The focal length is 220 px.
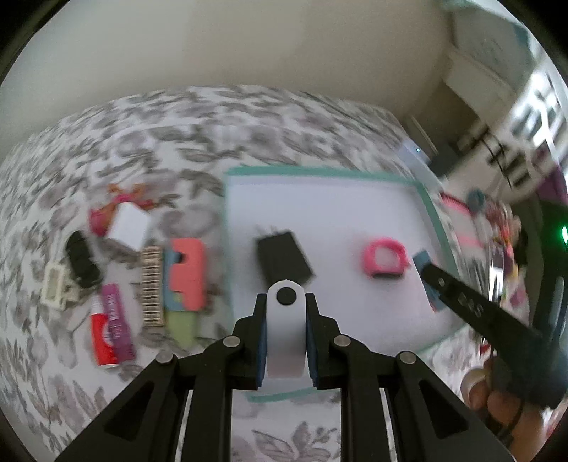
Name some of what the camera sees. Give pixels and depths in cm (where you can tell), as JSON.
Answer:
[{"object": "black clip", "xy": [81, 259]}, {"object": "floral cloth", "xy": [106, 142]}, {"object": "black charger", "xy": [284, 258], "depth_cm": 19.0}, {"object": "striped strip", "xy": [152, 286], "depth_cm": 17.3}, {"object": "white box", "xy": [127, 227], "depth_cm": 17.0}]

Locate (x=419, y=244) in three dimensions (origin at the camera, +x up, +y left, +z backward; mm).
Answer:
(0, -190, -263)

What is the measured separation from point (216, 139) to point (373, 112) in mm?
365

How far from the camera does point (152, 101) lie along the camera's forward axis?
0.30m

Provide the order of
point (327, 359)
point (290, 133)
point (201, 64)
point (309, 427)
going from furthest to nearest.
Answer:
point (201, 64) → point (290, 133) → point (309, 427) → point (327, 359)

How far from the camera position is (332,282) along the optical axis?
0.22m

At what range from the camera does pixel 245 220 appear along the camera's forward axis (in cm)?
22.8

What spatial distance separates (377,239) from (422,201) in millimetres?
134

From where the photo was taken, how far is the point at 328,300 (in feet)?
0.69

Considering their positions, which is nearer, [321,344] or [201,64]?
[321,344]

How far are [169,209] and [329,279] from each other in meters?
0.19

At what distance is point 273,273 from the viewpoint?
0.18 metres

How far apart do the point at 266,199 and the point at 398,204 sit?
19.3 cm

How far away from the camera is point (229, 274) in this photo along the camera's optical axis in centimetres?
19.8

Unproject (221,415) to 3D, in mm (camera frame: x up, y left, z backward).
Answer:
(-45, 16, -43)

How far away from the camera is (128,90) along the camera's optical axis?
12.23 inches

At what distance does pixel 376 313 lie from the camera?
0.21 m

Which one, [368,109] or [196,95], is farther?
[368,109]
